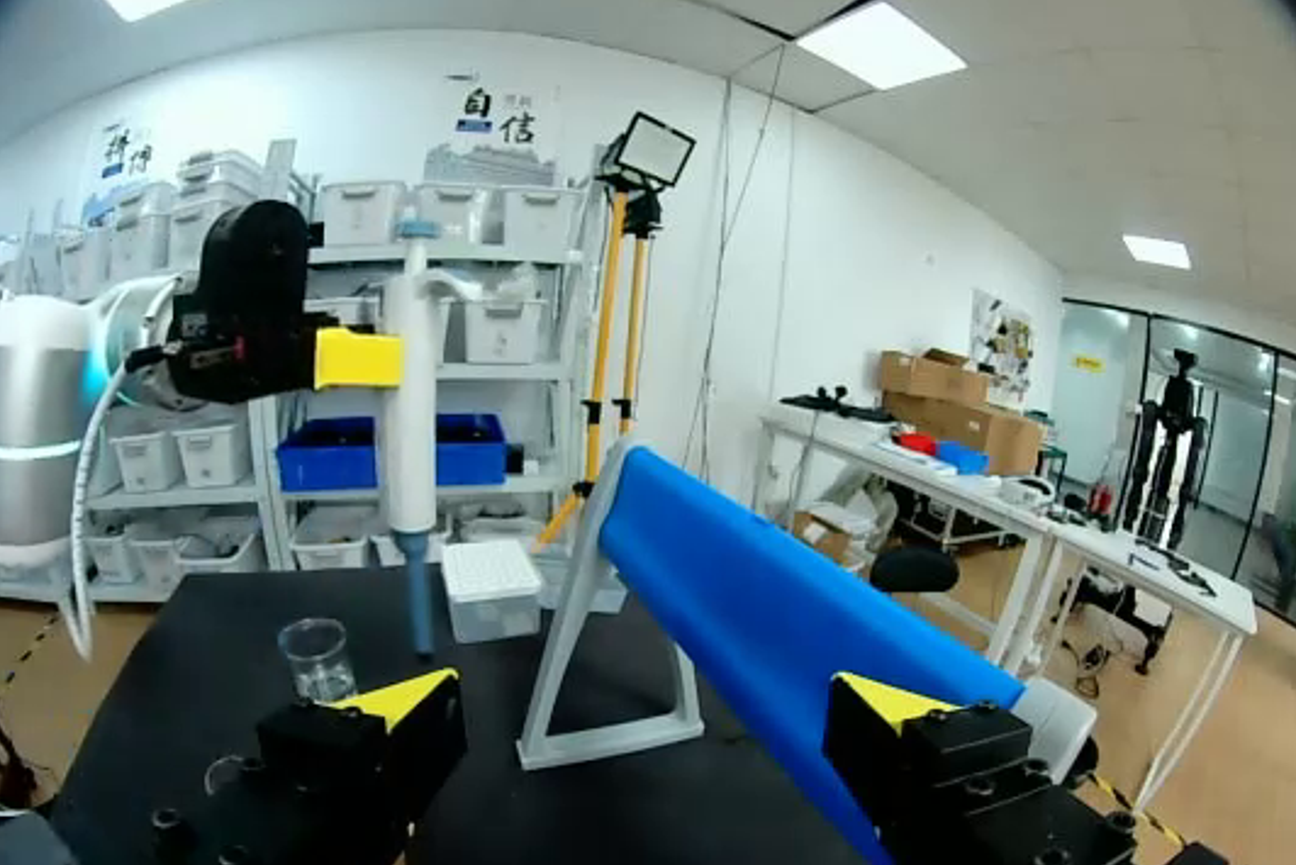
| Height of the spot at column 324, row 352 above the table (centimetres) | 33.0 |
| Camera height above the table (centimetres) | 34.1 |
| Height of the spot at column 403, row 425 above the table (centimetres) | 29.4 |
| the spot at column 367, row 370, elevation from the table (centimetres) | 32.1 |
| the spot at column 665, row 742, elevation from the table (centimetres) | 0.0 |
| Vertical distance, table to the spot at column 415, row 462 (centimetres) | 27.6 |
